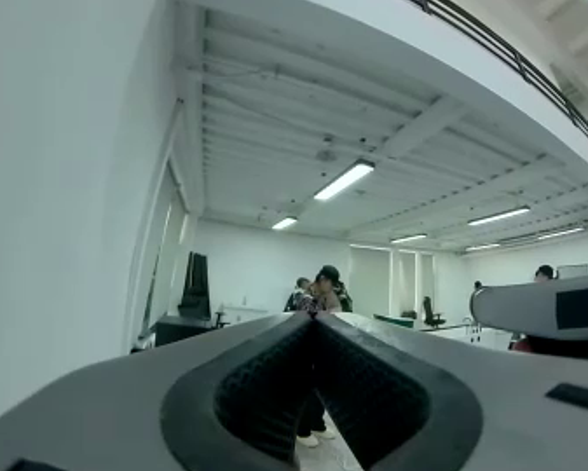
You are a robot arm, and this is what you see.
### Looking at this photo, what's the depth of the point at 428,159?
I'd say 2.770 m.

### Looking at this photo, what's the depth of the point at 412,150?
I'd say 2.619 m.

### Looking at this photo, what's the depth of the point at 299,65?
I'd say 1.616 m.

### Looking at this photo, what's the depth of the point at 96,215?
I'd say 0.948 m.

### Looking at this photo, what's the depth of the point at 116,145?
I'd say 0.964 m.

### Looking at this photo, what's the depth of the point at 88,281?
I'd say 0.964 m.

